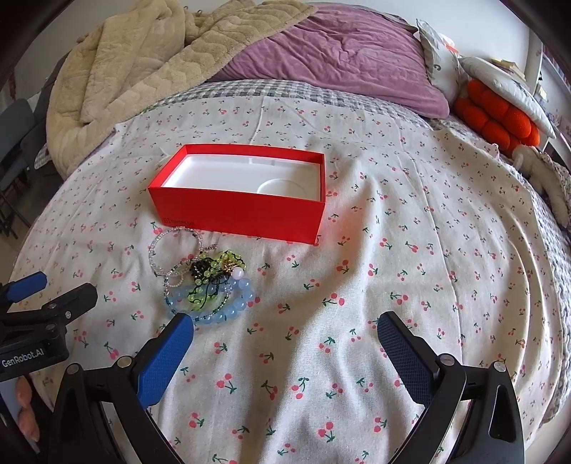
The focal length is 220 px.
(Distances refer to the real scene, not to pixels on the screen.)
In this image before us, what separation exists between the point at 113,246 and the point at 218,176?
0.153 metres

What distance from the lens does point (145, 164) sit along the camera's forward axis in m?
0.294

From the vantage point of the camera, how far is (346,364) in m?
0.152

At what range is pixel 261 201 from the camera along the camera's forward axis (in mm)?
188

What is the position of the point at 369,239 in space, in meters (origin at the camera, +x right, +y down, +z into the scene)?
(0.085, -0.012, 0.213)

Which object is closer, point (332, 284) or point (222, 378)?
point (222, 378)

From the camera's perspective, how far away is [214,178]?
0.747 feet

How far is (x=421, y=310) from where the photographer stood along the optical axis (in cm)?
18.0

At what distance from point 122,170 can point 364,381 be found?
453 millimetres

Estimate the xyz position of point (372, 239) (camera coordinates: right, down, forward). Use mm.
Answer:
(89, -12, 218)

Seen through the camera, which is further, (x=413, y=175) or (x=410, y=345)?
(x=413, y=175)

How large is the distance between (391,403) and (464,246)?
0.226m

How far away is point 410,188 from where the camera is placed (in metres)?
0.287

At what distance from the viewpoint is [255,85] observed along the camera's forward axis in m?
0.421

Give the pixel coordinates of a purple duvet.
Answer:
[339, 57]

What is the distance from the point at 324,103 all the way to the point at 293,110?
8.5 centimetres

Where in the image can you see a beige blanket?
[135,67]

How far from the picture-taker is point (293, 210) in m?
0.193

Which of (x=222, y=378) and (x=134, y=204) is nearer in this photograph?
(x=222, y=378)
